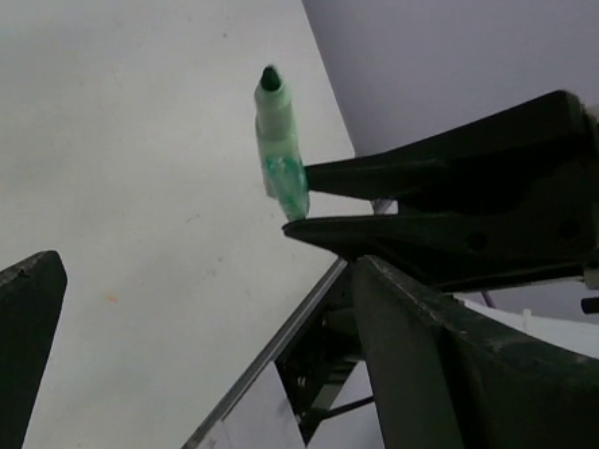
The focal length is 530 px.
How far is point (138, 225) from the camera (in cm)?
43.1
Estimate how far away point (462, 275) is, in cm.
23.4
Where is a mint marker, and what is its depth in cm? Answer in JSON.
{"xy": [283, 174], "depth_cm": 17.9}
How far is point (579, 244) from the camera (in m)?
0.20
